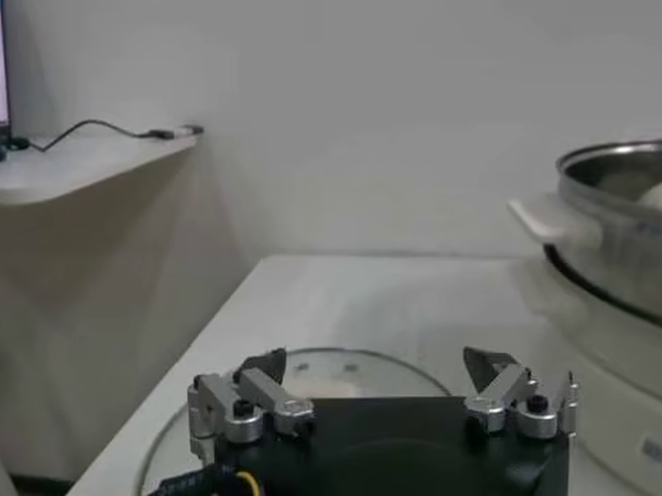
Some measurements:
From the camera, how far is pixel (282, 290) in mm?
660 mm
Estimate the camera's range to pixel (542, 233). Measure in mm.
302 mm
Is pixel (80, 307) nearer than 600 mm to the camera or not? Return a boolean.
false
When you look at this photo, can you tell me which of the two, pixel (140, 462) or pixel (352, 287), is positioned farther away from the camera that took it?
pixel (352, 287)
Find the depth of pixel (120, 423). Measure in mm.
1057 mm
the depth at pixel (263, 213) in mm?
772 mm
